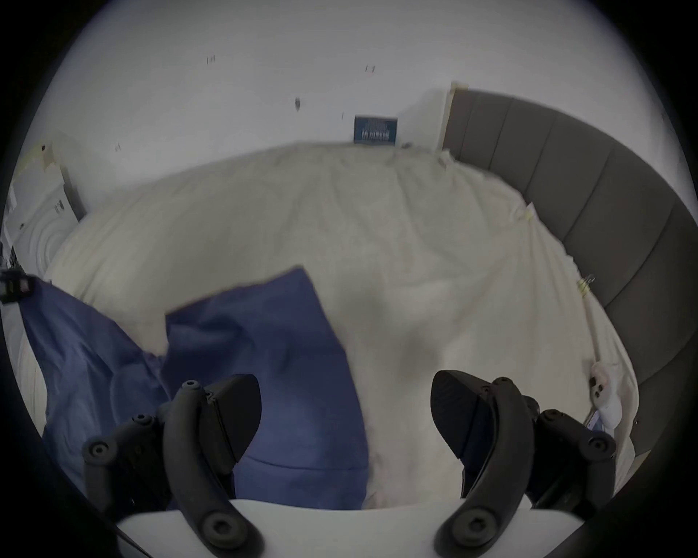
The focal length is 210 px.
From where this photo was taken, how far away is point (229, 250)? 10.0 in
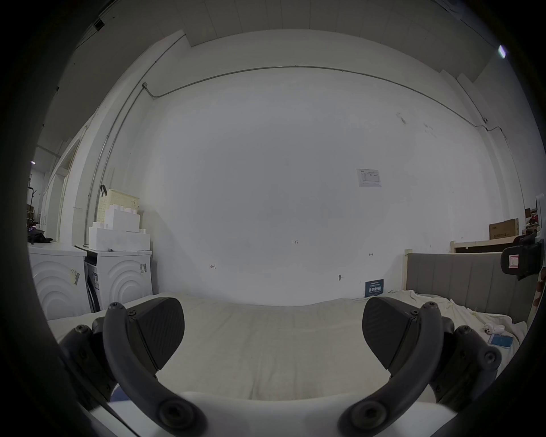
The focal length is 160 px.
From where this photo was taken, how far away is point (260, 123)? 53.3 in
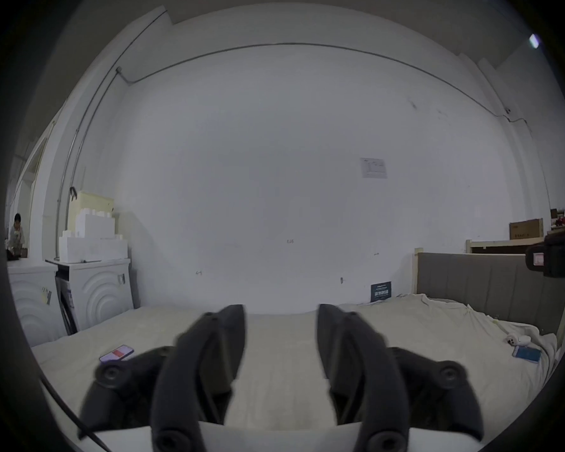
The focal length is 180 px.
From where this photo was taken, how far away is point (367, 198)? 47.1 in
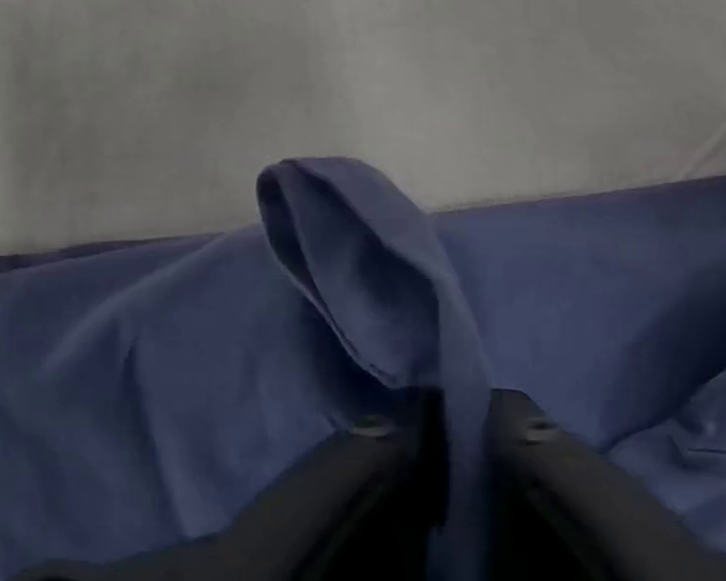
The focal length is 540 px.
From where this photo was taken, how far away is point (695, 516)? 5.9 in
